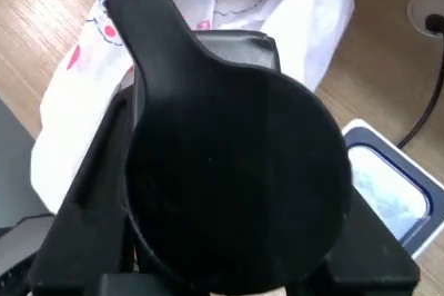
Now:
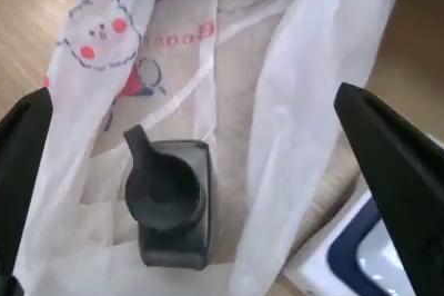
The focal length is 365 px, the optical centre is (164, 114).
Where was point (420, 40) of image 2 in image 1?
[368, 53]
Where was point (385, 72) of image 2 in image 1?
[337, 76]
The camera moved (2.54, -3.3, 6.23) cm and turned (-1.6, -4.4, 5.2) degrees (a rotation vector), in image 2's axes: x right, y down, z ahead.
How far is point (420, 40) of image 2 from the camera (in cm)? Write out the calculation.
Match in image 1: (368, 53)
Lens distortion: small
With the camera's turn undone = (368, 53) rotated by (1.6, 4.4, -5.2) degrees = (401, 19)
Shift in y = 19 - 40 = -21 px
Pixels from centre = 19 - 114 = -95 px
Depth = (focal length * move down - pixels from centre * move ahead) / shift = (365 * (-3.3) - (-95) * 6.23) / (-21) = (-1204.5 - (-591.85)) / (-21) = -612.65 / (-21) = 29.2 cm
